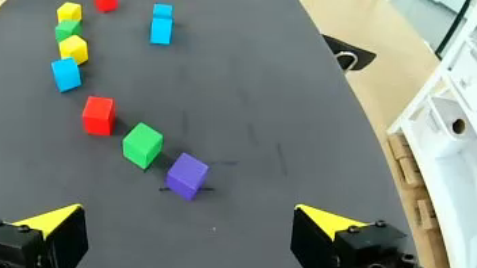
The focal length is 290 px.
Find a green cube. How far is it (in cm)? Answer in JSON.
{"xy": [141, 145], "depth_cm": 27.7}
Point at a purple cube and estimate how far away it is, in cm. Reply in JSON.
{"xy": [186, 176], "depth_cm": 26.3}
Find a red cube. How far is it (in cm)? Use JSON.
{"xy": [99, 113], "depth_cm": 29.5}
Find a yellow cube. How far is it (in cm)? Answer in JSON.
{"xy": [72, 48], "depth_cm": 36.2}
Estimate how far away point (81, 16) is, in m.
0.47
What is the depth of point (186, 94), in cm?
37.4
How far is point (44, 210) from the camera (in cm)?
24.1
